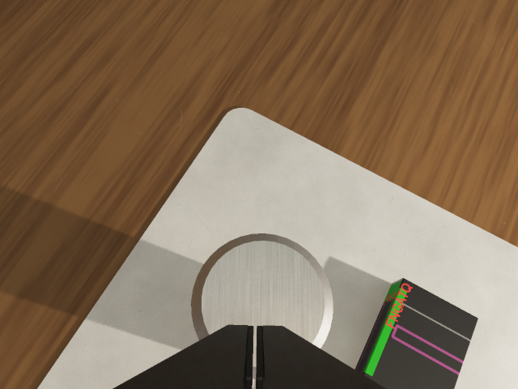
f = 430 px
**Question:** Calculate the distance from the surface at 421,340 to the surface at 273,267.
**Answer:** Around 151 mm.

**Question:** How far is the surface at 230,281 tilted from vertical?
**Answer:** Around 90°.

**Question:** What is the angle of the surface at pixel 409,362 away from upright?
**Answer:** Around 90°.

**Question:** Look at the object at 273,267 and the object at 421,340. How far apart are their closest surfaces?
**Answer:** Around 45 mm.

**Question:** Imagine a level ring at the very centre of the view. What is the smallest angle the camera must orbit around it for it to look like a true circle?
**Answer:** Around 21°.

